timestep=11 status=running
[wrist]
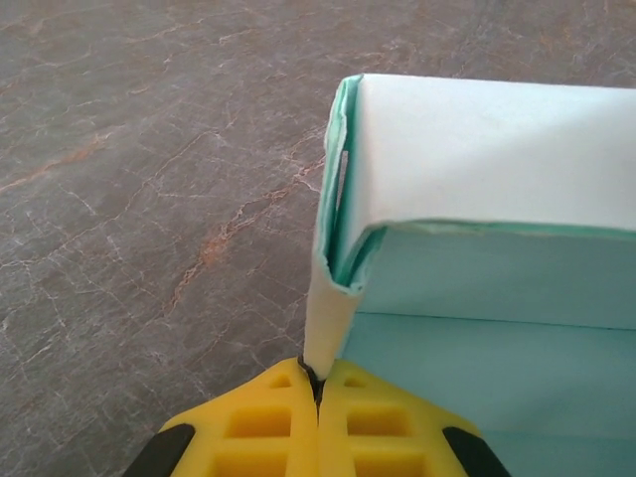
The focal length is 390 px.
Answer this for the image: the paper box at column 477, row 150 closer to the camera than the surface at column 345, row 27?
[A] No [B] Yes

B

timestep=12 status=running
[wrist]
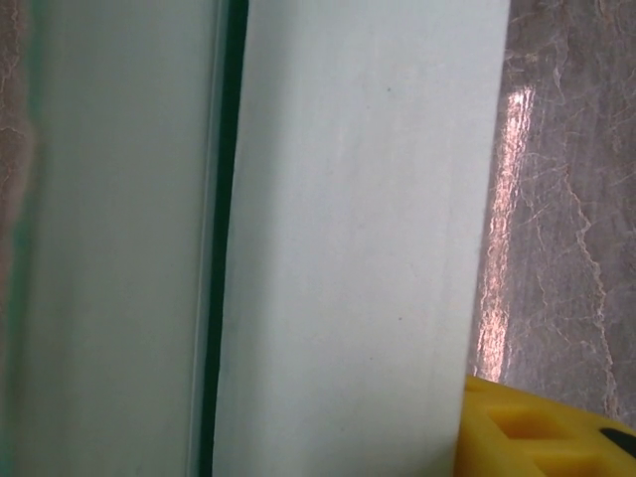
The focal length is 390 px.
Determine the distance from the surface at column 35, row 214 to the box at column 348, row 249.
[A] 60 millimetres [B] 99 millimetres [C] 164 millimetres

C

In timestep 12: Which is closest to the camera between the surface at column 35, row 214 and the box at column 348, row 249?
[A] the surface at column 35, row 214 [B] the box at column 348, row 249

B

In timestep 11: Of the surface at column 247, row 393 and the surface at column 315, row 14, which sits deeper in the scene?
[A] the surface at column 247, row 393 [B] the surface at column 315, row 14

B

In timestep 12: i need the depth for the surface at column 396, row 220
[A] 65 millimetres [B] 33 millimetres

A

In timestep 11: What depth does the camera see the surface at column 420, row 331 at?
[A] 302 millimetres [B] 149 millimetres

B

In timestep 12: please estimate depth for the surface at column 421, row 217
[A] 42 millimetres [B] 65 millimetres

B

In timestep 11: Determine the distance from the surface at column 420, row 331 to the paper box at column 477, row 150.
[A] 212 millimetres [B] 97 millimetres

B

